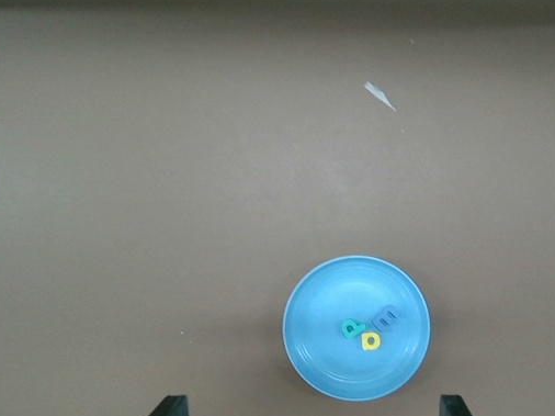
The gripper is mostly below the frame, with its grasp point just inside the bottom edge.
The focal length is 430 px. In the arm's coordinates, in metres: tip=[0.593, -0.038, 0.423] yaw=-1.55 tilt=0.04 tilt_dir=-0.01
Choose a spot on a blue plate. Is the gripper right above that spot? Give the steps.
Blue plate: pixel (352, 288)
Spot straight below the gripper: (335, 274)
Error right in the image: about 0.024 m
Error up in the image: about -0.018 m
Image right, in the arm's axes = (cos(yaw), sin(yaw)) = (cos(-1.55), sin(-1.55)) = (0.021, -1.000)
Image up, in the arm's axes = (-sin(yaw), cos(yaw)) = (1.000, 0.021)
Move = error right * image right + error up * image up = 0.024 * (0.021, -1.000) + (-0.018) * (1.000, 0.021) = (-0.017, -0.024) m
New position = tip + move = (0.593, -0.038) + (-0.017, -0.024) = (0.576, -0.062) m
Distance to move = sqrt((-0.017)^2 + (-0.024)^2) = 0.029 m
Lined up (within 0.02 m)? 0.029 >= 0.02, so no
